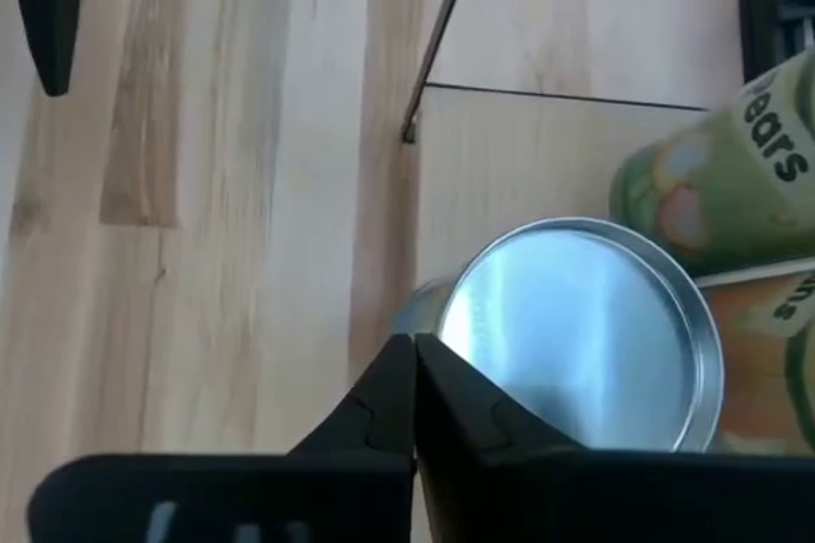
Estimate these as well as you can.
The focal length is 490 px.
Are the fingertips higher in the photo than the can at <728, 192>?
No.

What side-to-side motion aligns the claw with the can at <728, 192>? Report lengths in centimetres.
10.9 centimetres to the right.

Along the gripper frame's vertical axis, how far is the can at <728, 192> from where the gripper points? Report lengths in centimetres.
2.5 centimetres up.

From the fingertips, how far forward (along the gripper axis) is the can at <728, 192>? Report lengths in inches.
~2.5 inches.

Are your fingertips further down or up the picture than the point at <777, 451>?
Up.

